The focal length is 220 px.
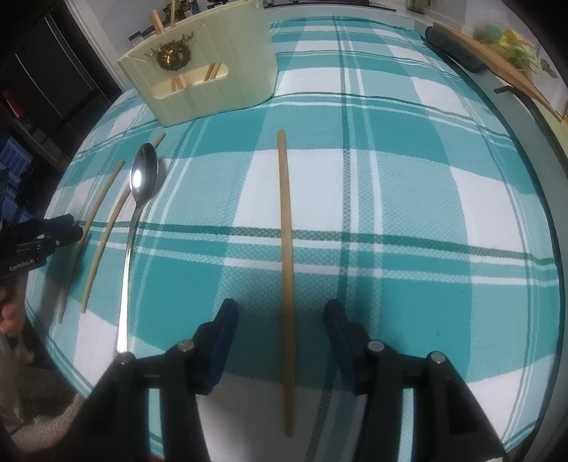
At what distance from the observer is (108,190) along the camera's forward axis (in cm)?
21.3

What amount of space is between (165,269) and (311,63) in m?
0.330

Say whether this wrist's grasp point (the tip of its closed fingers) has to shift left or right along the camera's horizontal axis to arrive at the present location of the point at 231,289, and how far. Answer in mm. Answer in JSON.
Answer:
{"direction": "left", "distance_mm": 33}

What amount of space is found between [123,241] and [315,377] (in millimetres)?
200

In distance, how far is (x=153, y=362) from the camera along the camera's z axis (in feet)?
0.231

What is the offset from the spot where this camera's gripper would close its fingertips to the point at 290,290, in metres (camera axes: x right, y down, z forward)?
(0.005, -0.009, 0.003)

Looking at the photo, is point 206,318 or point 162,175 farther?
point 162,175

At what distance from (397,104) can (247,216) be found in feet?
0.670

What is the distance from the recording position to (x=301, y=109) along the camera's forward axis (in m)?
0.193

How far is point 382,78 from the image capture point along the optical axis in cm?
20.0

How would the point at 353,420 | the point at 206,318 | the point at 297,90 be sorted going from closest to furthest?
the point at 353,420
the point at 206,318
the point at 297,90

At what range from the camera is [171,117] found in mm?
214

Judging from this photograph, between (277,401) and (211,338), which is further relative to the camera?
(277,401)

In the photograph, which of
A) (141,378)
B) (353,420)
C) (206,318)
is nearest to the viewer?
(141,378)

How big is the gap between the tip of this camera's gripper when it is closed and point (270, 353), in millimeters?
31

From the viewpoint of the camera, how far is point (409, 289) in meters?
0.118

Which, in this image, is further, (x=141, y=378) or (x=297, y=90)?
(x=297, y=90)

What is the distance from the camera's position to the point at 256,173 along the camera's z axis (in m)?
0.170

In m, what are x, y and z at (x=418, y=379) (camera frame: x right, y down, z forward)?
(0.055, 0.053, 0.061)

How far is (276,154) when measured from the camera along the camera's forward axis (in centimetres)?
17.4

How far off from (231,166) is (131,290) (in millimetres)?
139

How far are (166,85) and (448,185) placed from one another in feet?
0.969

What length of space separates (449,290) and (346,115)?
0.179 meters

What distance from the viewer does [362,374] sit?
6.6cm

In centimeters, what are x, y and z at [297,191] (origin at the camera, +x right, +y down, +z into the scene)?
(1.3, -4.0, 15.7)

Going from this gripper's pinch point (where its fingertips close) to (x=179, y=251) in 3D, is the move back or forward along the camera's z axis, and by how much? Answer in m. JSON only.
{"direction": "forward", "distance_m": 0.028}

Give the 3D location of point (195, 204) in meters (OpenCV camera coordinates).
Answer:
(-0.071, -0.034, 0.170)
